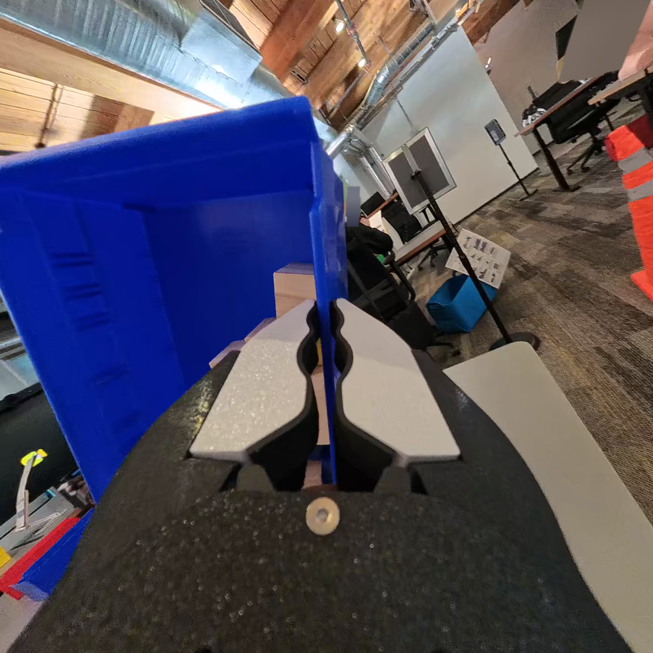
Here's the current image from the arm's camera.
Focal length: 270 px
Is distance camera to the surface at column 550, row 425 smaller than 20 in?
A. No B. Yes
B
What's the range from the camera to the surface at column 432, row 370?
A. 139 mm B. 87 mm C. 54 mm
B
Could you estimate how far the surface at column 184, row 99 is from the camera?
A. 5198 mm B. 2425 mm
B
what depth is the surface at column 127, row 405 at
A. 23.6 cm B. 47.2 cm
A
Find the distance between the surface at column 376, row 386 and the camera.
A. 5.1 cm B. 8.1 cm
B
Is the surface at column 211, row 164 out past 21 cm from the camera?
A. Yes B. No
B
